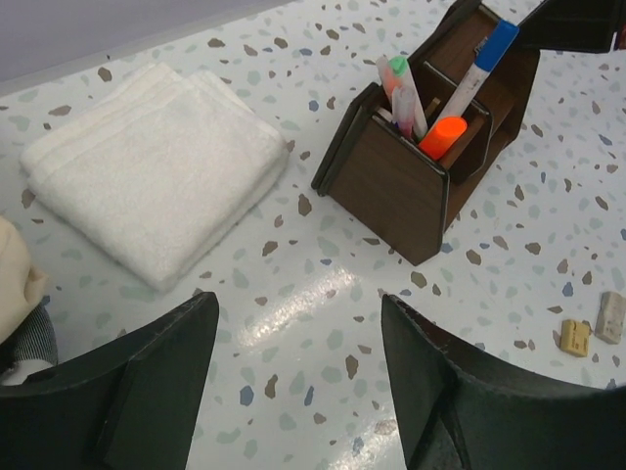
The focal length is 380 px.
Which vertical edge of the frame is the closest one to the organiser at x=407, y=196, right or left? right
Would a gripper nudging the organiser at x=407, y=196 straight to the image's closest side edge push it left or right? right
